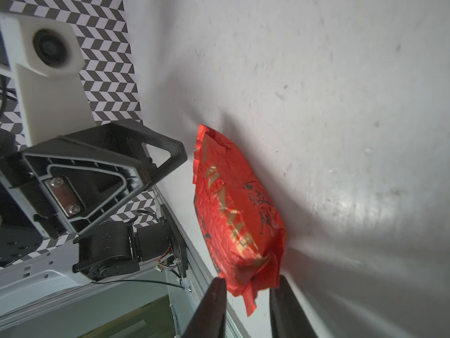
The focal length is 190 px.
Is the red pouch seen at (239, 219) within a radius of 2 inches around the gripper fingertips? Yes
